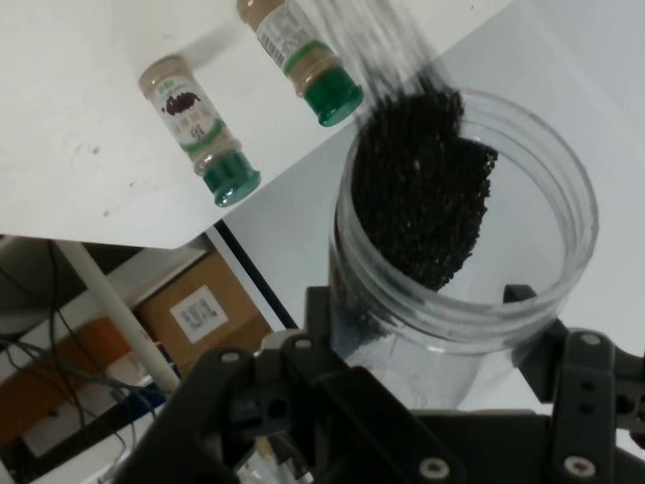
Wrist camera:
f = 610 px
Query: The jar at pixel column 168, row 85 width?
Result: 0.034 metres.
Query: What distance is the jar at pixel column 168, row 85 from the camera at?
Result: 0.413 metres.
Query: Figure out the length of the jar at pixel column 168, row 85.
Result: 0.107 metres.
